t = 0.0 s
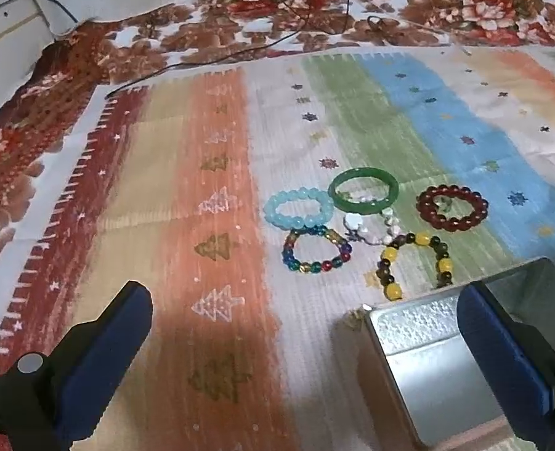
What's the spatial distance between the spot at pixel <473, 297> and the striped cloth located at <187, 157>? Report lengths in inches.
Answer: 16.9
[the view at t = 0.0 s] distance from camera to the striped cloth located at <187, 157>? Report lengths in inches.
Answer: 18.7
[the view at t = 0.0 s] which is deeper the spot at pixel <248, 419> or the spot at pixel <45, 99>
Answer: spot at pixel <45, 99>
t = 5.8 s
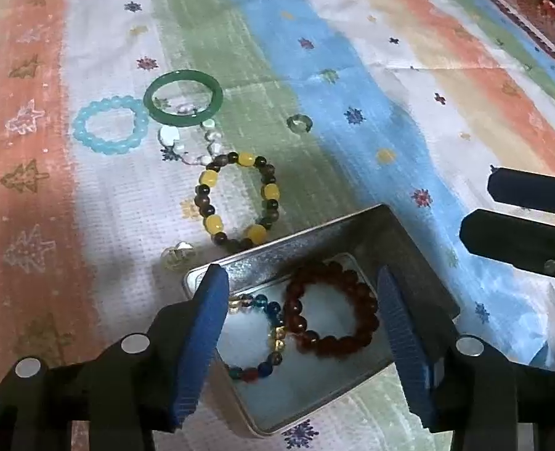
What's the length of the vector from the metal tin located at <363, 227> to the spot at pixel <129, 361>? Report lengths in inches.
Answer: 8.0
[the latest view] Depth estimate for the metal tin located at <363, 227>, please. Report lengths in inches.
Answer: 10.0
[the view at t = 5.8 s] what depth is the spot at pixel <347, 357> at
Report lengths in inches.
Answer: 10.0
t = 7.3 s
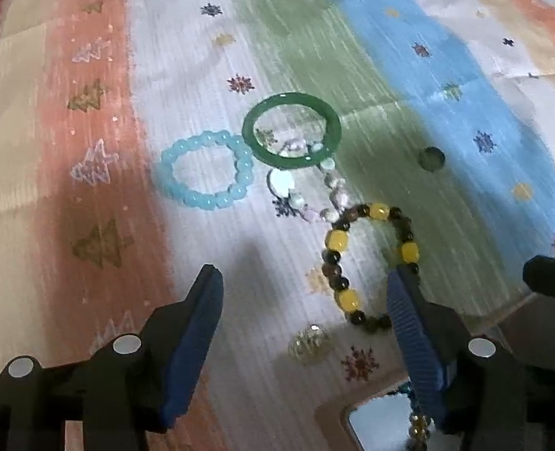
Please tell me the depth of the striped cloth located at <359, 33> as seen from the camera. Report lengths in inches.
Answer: 13.5
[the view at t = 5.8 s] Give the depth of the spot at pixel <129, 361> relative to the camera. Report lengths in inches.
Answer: 3.0
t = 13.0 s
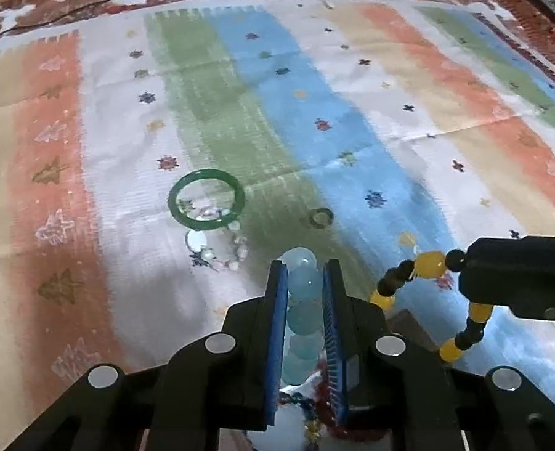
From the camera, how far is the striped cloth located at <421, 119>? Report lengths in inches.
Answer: 19.1
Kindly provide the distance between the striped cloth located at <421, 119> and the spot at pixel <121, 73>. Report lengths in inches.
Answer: 16.7
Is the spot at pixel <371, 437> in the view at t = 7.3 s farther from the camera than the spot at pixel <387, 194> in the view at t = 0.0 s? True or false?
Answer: False.
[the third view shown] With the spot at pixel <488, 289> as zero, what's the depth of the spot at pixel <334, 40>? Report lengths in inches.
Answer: 3.7
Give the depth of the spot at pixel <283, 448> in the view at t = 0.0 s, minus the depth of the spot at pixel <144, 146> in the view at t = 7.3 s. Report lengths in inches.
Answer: -2.4
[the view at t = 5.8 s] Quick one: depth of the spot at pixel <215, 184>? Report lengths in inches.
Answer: 11.8
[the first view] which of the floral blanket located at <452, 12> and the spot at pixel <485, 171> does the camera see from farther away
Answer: floral blanket located at <452, 12>
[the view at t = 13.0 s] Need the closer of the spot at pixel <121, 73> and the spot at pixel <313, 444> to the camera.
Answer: spot at pixel <313, 444>
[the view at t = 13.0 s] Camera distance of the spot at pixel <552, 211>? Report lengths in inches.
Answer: 16.6
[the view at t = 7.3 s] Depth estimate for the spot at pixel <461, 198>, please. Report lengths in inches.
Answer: 10.7
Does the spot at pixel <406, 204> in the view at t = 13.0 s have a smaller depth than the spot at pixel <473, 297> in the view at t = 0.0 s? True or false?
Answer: False.
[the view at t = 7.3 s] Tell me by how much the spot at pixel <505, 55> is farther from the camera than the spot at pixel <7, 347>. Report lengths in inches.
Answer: 6.1
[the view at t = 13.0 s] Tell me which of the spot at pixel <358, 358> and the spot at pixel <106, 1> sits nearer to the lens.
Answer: spot at pixel <358, 358>
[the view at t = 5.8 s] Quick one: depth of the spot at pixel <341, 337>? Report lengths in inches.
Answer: 10.2
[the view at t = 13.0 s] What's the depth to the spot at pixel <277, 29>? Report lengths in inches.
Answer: 22.9
